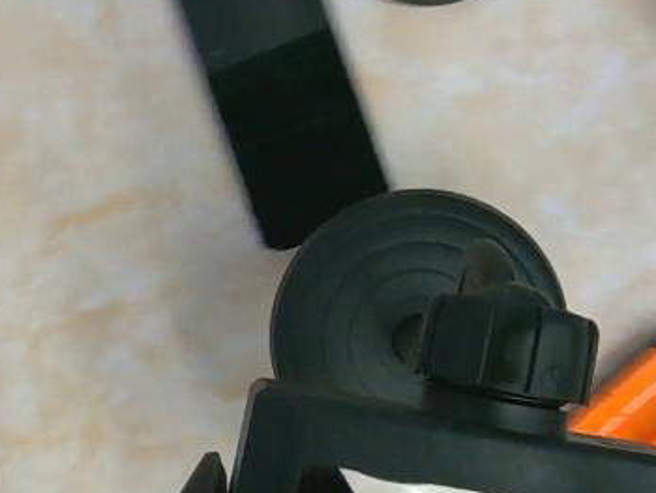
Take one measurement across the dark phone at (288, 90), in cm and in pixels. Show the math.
Actual span ≈ 6.5 cm
Endpoints: (219, 115), (345, 70)
Span in the image = √((345 − 219)² + (115 − 70)²) = 134 px
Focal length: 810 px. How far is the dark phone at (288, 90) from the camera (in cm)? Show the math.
Distance = focal length × actual span ÷ span in the image = 810 × 6.5 ÷ 134 = 39.3 cm
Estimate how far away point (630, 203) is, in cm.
39.2
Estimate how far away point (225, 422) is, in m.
0.410
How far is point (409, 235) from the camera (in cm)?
30.8
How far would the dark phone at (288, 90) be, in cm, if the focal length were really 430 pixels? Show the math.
Distance = focal length × actual span ÷ span in the image = 430 × 6.5 ÷ 134 = 20.9 cm
